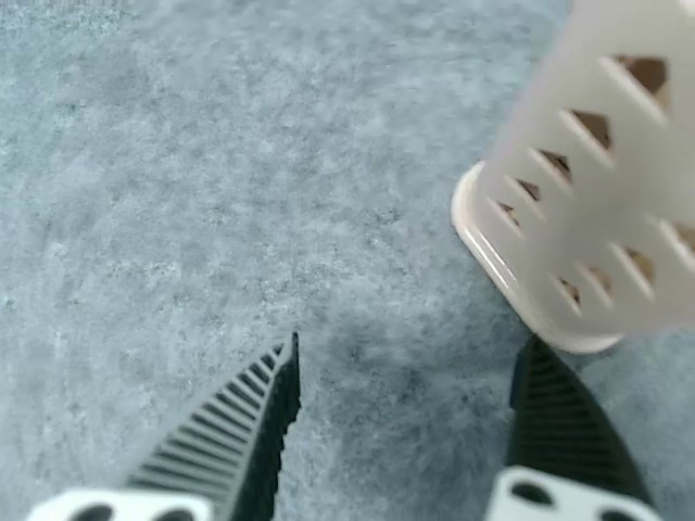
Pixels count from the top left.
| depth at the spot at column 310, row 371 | 14.0cm |
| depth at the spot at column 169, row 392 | 13.9cm |
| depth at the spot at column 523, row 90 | 15.7cm |
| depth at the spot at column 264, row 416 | 9.3cm |
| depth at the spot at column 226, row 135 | 15.5cm |
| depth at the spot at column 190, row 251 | 14.8cm |
